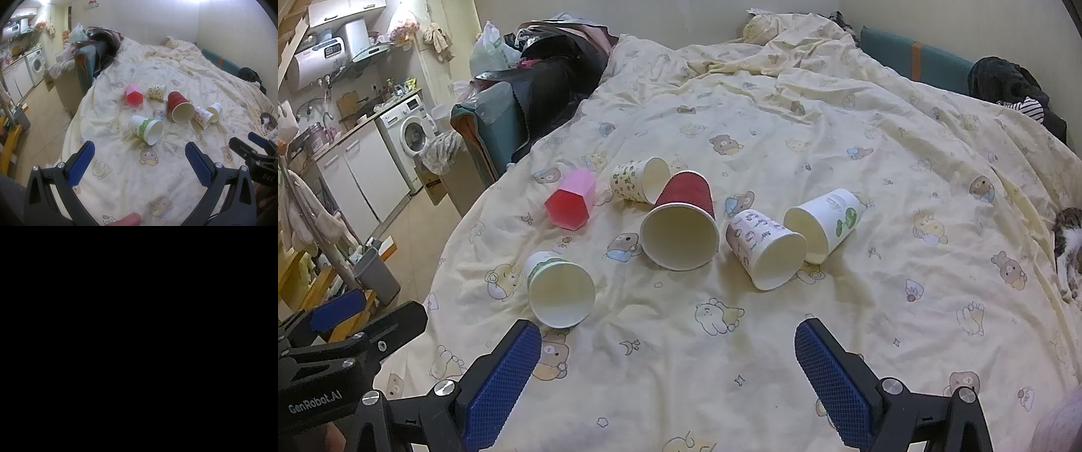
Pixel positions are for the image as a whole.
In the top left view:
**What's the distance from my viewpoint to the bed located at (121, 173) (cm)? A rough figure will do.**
22 cm.

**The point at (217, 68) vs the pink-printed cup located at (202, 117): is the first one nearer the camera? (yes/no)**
No.

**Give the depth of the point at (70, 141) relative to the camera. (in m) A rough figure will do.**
0.26 m.

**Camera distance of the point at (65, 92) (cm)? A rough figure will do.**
75 cm.

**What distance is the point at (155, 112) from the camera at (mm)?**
390 mm.

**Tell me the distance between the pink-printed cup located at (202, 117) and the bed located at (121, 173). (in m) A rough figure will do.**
0.31 m.

